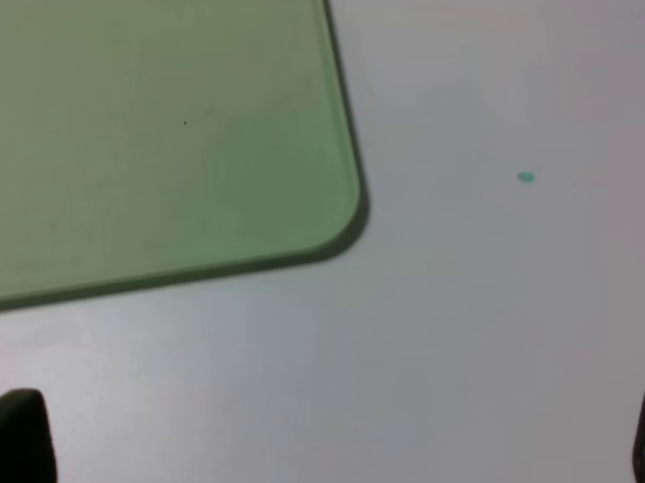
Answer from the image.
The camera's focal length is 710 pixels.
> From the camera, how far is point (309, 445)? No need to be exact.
About 0.33 m.
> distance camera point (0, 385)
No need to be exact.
About 0.34 m.
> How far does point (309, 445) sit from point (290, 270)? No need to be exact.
About 0.09 m.
